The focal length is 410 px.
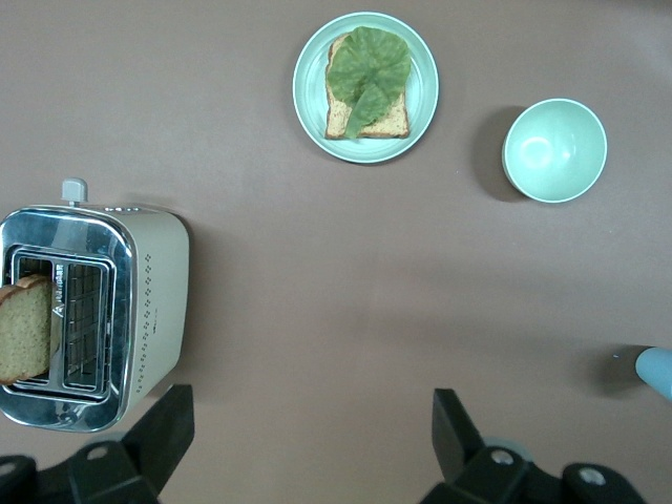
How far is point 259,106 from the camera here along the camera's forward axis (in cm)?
58.1

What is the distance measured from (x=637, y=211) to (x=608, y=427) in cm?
34.1

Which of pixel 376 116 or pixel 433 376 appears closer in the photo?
pixel 376 116

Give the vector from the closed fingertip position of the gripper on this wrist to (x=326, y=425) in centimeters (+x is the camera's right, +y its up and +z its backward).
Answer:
(-1.1, -20.5, -47.6)

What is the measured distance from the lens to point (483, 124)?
0.583 metres

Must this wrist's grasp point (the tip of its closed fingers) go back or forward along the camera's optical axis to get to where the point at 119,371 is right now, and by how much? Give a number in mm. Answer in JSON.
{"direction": "forward", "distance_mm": 283}

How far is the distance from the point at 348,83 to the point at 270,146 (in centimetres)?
14.0

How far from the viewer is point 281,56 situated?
573mm

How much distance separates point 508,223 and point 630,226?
0.598ft

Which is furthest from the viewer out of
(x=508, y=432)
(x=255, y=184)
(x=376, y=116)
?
(x=508, y=432)

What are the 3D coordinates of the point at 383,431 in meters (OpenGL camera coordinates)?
(0.070, -0.276, -0.640)

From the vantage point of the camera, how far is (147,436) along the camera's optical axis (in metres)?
0.115

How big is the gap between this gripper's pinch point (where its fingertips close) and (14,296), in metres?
0.395

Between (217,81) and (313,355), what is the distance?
0.426m

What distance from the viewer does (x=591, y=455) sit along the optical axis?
2.113ft

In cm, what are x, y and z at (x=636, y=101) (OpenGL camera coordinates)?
(42.6, 22.2, -57.8)

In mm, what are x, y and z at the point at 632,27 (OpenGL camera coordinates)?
(410, 320, -566)

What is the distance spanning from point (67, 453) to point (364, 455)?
0.477m

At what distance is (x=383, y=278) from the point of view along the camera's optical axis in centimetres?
61.1

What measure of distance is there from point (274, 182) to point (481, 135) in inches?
12.07

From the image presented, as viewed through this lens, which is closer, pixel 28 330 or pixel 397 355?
pixel 28 330

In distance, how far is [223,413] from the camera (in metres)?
0.638

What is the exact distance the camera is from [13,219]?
422 millimetres

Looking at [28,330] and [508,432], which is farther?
[508,432]

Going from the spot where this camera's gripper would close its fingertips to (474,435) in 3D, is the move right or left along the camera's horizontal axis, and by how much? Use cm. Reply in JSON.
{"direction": "right", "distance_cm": 4.9}

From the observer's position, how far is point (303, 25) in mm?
568

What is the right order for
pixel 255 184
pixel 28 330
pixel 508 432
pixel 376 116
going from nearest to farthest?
1. pixel 28 330
2. pixel 376 116
3. pixel 255 184
4. pixel 508 432
